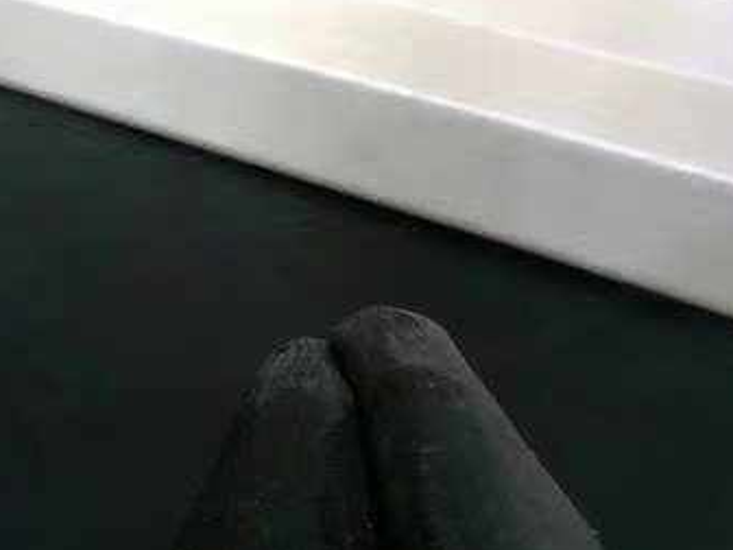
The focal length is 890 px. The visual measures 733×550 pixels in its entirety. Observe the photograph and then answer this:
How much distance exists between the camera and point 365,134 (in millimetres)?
211

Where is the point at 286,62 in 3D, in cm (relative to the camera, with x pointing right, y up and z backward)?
(-1.9, 5.0, -21.0)

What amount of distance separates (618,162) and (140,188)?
11.5 cm

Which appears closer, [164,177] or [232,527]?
[232,527]

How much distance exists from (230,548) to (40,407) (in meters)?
0.120

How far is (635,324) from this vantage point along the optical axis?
20.4cm

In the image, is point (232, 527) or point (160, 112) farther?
point (160, 112)

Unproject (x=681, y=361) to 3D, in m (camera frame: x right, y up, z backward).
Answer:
(0.067, -0.018, -0.198)

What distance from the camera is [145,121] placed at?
0.239 meters

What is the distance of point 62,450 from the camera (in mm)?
164

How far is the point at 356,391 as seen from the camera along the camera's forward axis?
0.081 metres

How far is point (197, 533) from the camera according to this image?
0.225 feet

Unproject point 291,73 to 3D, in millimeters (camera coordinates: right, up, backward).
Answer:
(-18, 48, -210)

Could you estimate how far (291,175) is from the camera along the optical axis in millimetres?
228

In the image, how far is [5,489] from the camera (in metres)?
0.156

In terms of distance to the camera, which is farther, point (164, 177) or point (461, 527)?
point (164, 177)

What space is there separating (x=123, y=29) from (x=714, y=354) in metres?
0.162

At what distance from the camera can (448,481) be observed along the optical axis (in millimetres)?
66

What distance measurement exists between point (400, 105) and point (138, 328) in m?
0.076

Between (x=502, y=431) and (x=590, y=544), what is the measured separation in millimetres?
12
